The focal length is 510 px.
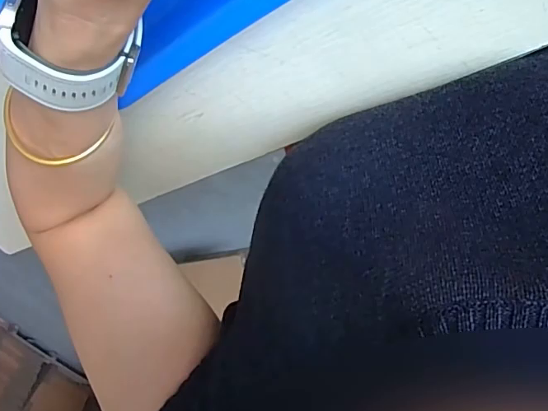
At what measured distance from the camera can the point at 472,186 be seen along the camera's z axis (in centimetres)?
19.6

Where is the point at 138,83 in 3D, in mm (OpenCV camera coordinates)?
(-72, -61, 254)

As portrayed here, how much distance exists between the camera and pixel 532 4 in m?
0.191

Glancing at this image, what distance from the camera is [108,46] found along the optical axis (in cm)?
17.2

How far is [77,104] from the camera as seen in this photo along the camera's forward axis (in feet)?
0.652

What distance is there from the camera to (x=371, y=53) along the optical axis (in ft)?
0.782

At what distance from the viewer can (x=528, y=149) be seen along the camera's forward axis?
184mm

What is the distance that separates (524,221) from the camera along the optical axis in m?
0.177

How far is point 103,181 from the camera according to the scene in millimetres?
305

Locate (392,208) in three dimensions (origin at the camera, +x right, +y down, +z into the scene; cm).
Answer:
(4.9, 0.2, 20.8)

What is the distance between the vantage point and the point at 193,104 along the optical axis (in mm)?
304

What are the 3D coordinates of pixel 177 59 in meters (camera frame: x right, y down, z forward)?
(-0.048, -0.069, 0.235)
